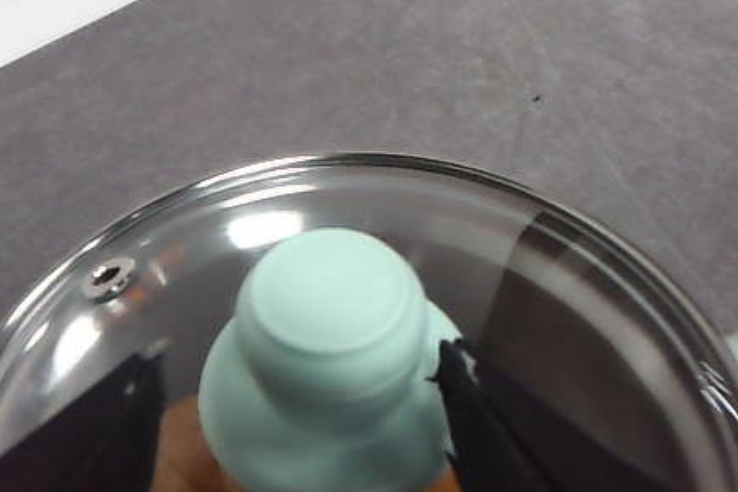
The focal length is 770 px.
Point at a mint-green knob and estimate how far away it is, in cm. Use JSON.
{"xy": [326, 353], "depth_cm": 11.5}
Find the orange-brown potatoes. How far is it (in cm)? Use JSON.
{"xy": [182, 489], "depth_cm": 15.3}
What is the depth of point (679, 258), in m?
0.35
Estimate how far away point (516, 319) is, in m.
0.19
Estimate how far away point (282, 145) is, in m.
0.43
